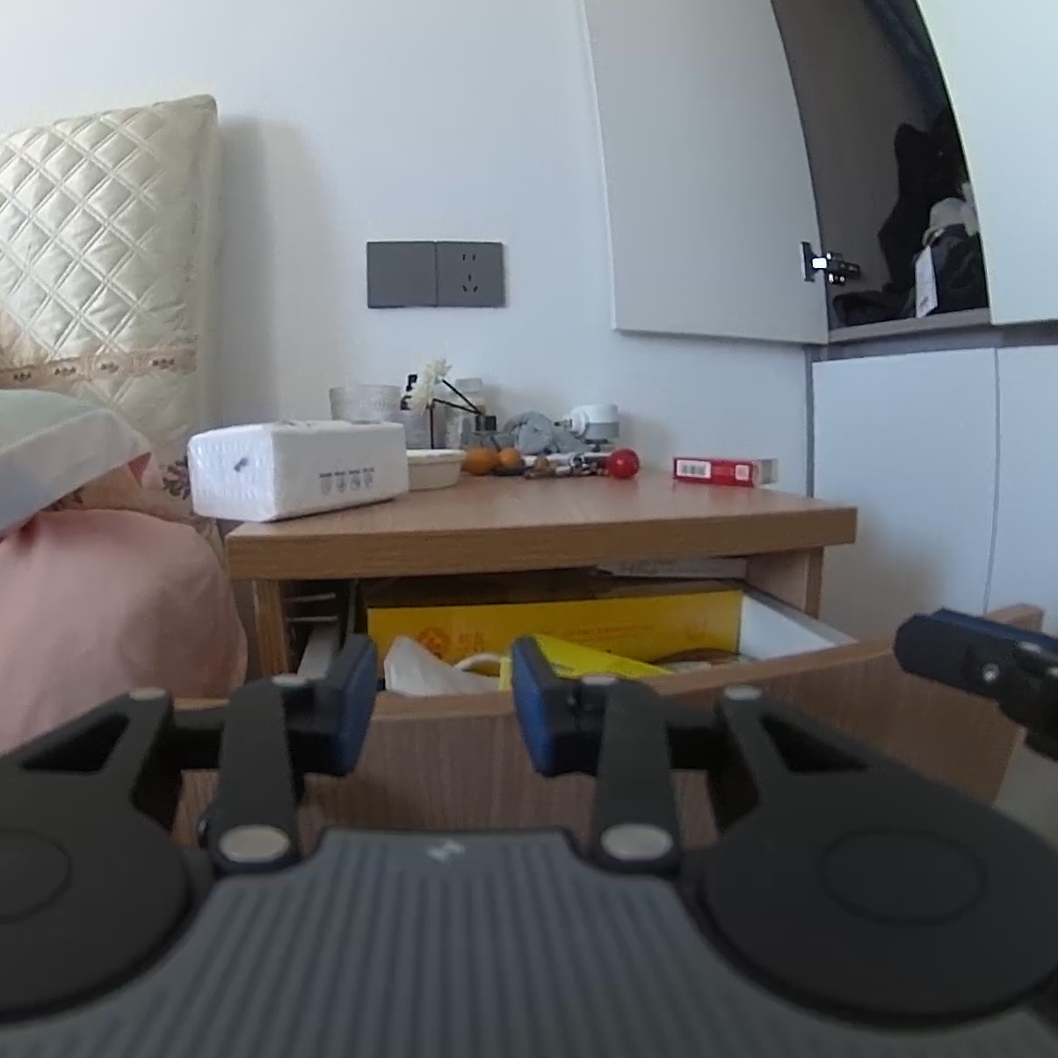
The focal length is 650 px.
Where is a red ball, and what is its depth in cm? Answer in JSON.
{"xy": [624, 465], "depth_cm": 61.3}
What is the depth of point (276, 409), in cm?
78.5
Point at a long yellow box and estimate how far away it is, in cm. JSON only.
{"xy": [629, 619], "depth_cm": 43.1}
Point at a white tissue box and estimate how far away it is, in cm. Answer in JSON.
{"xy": [258, 473], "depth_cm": 38.9}
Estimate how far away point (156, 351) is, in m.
0.627
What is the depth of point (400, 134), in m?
0.761
